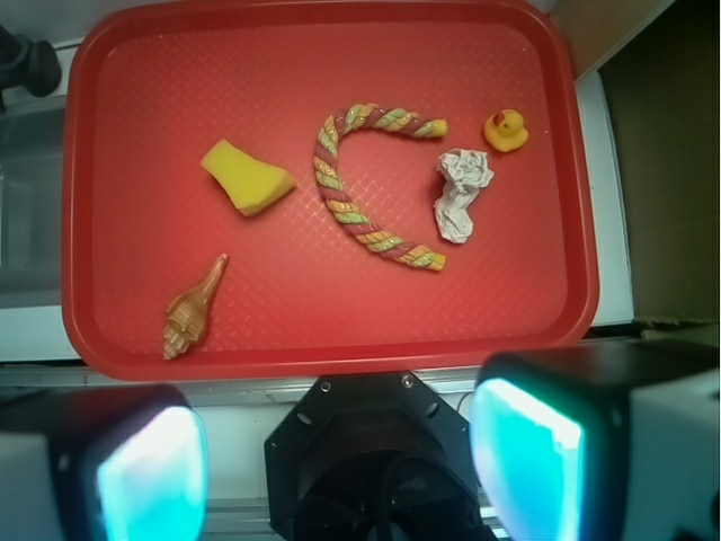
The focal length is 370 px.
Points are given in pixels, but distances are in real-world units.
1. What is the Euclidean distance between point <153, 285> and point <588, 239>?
about 0.342 metres
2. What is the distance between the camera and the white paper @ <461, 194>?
about 0.274 metres
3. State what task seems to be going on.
A gripper seems to be positioned over a tray of small assorted objects, perhaps to pick one up.
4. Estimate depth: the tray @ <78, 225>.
about 0.281 metres
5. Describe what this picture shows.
A red tray seen from above holds a yellow foam-like piece, a curved twisted multicolored rope-like object, a small rubber duck, a crumpled white piece and a brown spiral shell, with dark gripper parts and glowing cyan lights at the bottom edge.
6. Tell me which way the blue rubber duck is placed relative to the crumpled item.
The rubber duck is yellow, not blue, and it sits above and to the right of the crumpled white item.
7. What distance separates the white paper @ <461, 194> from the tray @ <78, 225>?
about 0.297 metres
